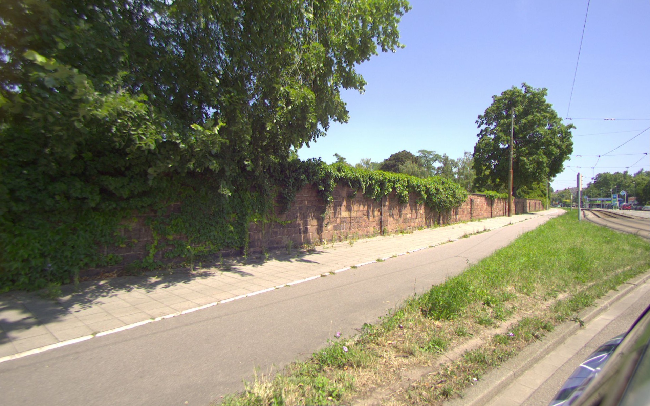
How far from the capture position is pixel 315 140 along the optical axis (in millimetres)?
9022

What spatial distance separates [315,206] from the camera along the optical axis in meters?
10.1

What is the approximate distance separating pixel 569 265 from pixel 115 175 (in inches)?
351

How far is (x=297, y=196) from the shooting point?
9.49m

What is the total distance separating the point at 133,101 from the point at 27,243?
2404 mm

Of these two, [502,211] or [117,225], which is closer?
[117,225]

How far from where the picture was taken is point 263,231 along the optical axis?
826 cm

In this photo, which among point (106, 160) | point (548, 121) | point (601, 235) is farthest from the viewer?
point (548, 121)

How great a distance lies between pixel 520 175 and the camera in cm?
4119

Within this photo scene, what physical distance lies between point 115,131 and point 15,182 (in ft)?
5.24

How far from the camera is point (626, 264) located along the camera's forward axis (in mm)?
7808

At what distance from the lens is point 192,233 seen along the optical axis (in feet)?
22.6

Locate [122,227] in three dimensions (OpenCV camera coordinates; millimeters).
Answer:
(-3426, 480, 5816)

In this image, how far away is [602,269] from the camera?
691cm

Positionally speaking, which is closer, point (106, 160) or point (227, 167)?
point (106, 160)

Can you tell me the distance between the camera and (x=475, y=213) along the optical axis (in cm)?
2441

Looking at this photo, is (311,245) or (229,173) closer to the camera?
(229,173)

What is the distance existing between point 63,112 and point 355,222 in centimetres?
922

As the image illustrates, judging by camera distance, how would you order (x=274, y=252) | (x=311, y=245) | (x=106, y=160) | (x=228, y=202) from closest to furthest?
(x=106, y=160), (x=228, y=202), (x=274, y=252), (x=311, y=245)

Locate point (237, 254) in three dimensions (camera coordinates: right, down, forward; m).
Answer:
(-1.93, 1.24, 7.76)

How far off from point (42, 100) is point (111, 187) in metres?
1.82

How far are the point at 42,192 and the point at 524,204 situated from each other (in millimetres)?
50153

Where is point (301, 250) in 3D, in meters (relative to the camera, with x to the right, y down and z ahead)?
(-0.52, 1.31, 8.93)
